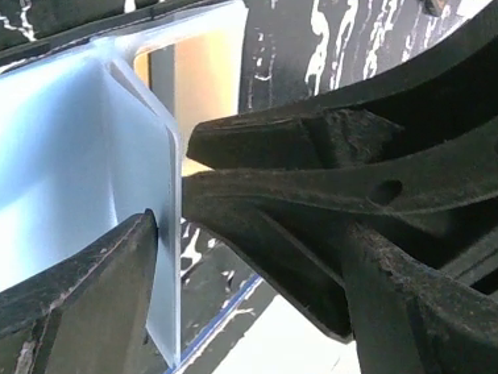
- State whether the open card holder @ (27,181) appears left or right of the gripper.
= left
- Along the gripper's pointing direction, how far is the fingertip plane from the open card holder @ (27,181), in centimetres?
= 1.1
